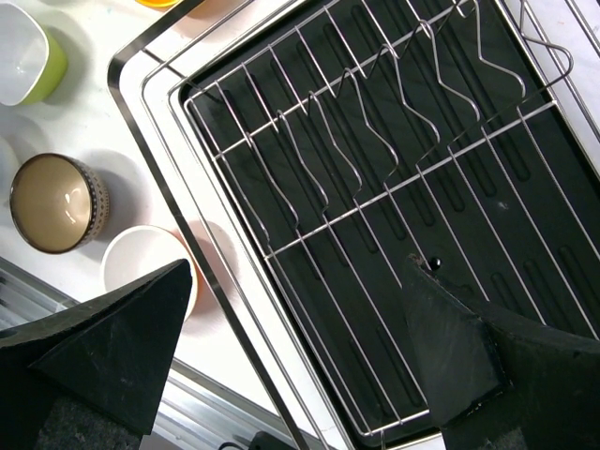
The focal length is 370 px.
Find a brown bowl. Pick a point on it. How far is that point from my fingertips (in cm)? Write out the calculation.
Where the fingertips would meet: at (294, 268), depth ~ 14.9 cm
Brown bowl: at (54, 202), depth ~ 44.6 cm
Ahead = object depth - fingertip depth = 44.6 - 14.9 = 29.7 cm
Right of the fingertips ~ -30.4 cm
Down from the fingertips ~ -4.4 cm
Total distance = sqrt(ahead**2 + right**2 + down**2) = sqrt(29.7**2 + (-30.4)**2 + (-4.4)**2) = 42.7 cm
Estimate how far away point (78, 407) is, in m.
0.078
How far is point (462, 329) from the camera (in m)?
0.089
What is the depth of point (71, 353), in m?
0.076
